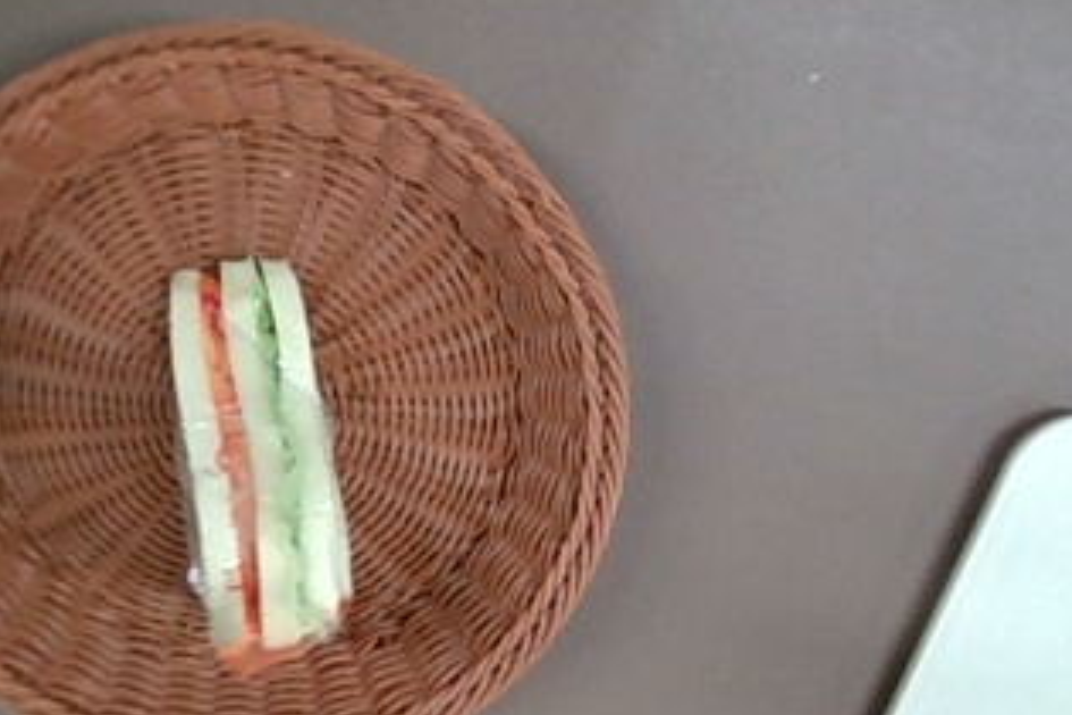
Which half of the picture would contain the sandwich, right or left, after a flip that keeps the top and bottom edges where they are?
right
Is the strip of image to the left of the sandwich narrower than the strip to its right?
yes
